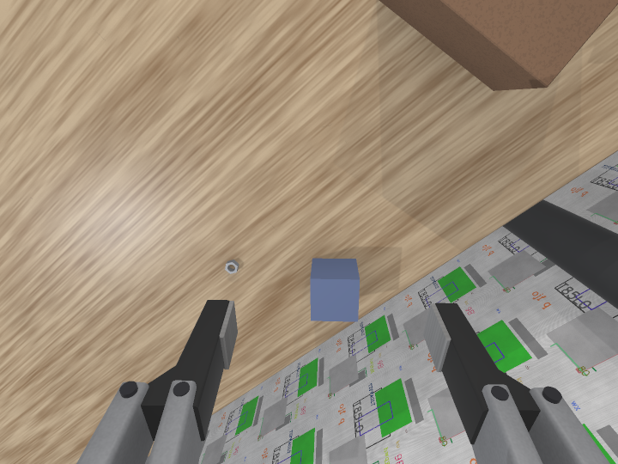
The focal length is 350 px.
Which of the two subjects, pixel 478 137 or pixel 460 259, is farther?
pixel 460 259

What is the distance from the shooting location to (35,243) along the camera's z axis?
39.1cm

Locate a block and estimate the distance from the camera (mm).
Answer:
[335, 290], 338 mm

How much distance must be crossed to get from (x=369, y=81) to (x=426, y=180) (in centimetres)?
10.7

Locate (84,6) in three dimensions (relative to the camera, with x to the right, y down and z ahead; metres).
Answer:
(-0.195, -0.196, 0.307)

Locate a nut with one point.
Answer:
(231, 270)

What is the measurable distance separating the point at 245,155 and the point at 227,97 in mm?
54

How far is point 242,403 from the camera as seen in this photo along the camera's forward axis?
3.644 ft

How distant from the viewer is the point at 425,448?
583 millimetres

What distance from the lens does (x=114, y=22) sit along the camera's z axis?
310mm

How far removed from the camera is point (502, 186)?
34.2 cm

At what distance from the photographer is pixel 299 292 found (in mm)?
394

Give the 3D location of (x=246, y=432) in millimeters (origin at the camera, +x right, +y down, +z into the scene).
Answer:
(-171, 550, 970)

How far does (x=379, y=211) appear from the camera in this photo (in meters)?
0.357

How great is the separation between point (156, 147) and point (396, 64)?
238 mm

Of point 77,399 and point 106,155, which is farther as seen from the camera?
point 77,399

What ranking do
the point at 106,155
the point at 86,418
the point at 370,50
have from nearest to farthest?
the point at 370,50 < the point at 106,155 < the point at 86,418

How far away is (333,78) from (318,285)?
0.190 m

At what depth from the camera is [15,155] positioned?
1.172 ft
